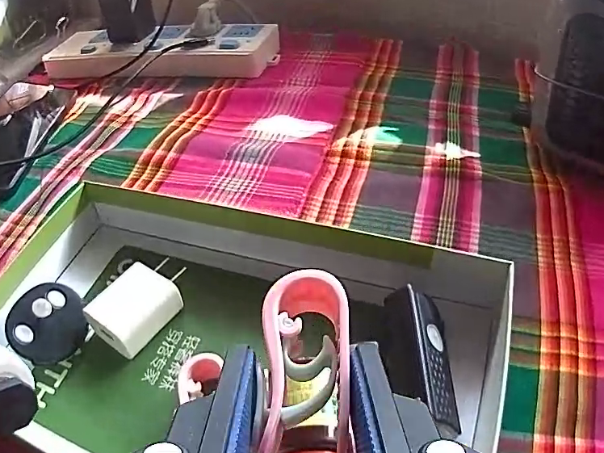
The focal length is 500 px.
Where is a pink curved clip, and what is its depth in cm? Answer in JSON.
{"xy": [203, 369], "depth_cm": 20.4}
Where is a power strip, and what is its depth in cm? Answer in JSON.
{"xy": [239, 52], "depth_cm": 41.7}
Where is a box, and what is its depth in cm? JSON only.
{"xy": [108, 405], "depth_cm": 20.9}
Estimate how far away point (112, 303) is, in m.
0.226
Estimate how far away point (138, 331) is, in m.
0.220
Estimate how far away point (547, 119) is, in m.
0.299
